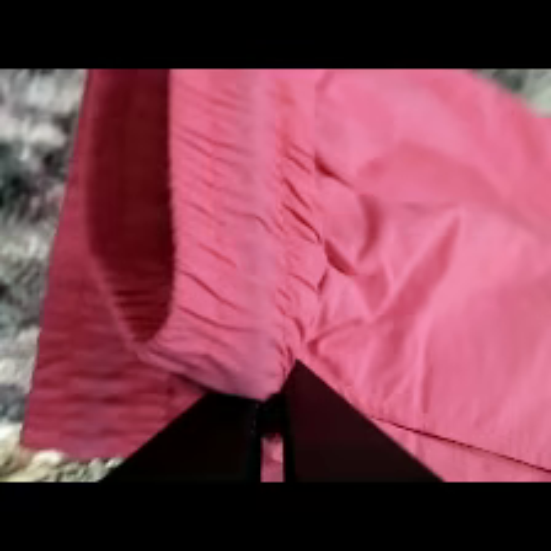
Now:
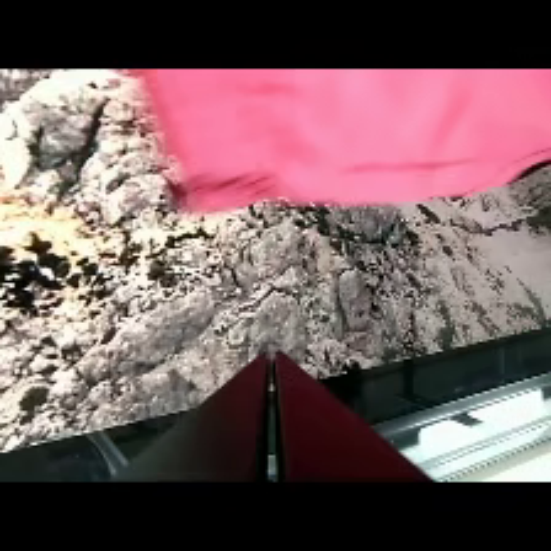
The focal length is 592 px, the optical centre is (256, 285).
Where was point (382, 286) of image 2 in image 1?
out of view
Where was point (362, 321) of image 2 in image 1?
out of view
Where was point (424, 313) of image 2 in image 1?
out of view
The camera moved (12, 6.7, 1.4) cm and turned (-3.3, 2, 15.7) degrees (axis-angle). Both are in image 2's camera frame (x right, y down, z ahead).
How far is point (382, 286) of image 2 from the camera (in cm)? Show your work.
Same point in image 1: out of view, so can't triangulate
Depth by eye ≈ 37.5 cm
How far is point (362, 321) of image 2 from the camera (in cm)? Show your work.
Same point in image 1: out of view, so can't triangulate
Depth by eye ≈ 36.9 cm
